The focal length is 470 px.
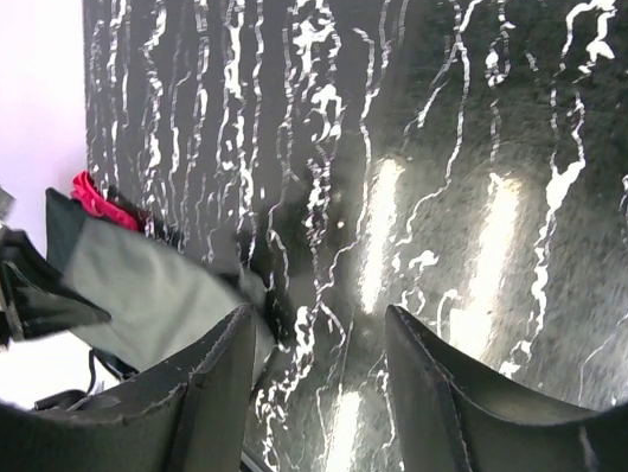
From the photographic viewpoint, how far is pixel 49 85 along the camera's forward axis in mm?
741

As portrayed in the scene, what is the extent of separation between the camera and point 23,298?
0.439 metres

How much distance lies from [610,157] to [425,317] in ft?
0.505

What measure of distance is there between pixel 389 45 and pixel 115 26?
463 mm

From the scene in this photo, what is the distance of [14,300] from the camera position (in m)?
0.430

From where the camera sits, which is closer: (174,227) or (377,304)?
(377,304)

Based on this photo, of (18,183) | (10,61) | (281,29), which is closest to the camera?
(281,29)

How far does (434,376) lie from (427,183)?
243mm

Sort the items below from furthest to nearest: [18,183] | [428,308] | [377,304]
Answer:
[18,183]
[377,304]
[428,308]

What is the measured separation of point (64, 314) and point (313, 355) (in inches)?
10.09

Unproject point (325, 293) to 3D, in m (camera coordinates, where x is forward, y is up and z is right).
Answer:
(0.399, -0.050, 0.010)

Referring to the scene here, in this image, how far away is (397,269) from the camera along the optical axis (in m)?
0.341

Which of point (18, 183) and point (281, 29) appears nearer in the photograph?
point (281, 29)

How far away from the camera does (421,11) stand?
304mm

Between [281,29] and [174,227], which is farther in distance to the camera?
[174,227]

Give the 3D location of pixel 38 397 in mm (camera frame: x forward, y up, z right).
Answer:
(881, -310, -528)

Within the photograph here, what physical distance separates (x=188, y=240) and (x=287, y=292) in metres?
0.179

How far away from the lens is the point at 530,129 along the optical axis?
0.262 meters

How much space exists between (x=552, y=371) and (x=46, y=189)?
0.796 metres

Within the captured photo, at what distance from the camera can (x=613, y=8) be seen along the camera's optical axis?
22.8 cm

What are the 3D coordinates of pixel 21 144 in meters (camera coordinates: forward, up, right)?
(0.741, 0.144, -0.460)

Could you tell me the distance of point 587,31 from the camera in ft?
0.778

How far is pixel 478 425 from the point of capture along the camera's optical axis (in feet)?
0.199
